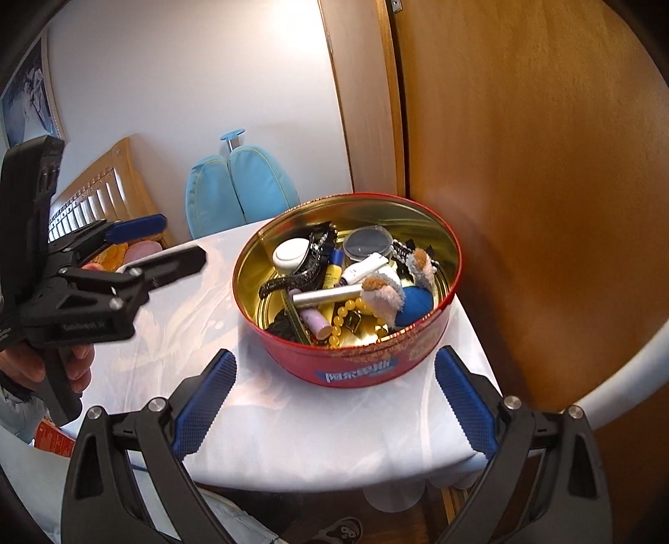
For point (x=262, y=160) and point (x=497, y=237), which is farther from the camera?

point (x=262, y=160)

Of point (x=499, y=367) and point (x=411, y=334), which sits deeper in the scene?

point (x=499, y=367)

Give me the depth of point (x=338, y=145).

1100 mm

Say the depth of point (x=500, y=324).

272 mm

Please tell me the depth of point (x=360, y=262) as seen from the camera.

353 mm

